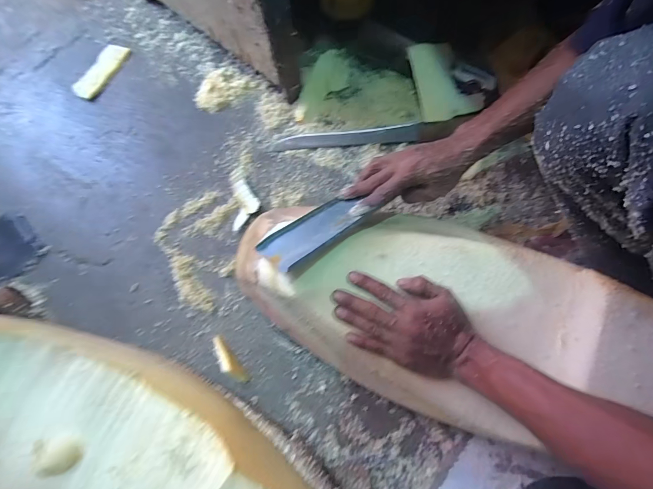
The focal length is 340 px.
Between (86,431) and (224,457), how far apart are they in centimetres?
17.8

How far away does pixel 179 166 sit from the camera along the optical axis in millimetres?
652

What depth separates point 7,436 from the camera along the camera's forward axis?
15.99 inches

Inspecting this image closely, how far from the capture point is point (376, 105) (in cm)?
68.4

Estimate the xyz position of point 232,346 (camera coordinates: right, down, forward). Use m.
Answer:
(-0.150, 0.162, 0.541)

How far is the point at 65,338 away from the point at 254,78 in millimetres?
576

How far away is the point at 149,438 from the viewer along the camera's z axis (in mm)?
413

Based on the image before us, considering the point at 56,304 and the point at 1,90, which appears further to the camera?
the point at 1,90

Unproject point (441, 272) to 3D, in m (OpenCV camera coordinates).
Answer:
(0.149, 0.036, 0.441)

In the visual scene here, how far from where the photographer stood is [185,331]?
54.5cm

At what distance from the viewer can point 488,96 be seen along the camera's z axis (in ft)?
2.09

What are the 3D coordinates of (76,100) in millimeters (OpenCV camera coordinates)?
(-519, -300, 706)

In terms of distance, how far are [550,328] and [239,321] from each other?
17.24 inches

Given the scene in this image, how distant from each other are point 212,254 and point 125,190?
220mm

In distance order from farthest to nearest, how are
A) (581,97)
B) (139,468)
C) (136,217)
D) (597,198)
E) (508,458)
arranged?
(136,217) → (508,458) → (139,468) → (597,198) → (581,97)

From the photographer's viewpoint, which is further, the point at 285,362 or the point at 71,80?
the point at 71,80

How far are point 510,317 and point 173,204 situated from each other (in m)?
0.57

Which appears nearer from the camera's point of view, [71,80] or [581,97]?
[581,97]

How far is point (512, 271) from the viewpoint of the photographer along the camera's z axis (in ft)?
1.43

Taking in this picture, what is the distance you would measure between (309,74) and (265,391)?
2.020 feet

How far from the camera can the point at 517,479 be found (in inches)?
18.16

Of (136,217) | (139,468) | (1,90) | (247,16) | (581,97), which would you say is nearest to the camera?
(581,97)

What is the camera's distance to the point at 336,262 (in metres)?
0.43
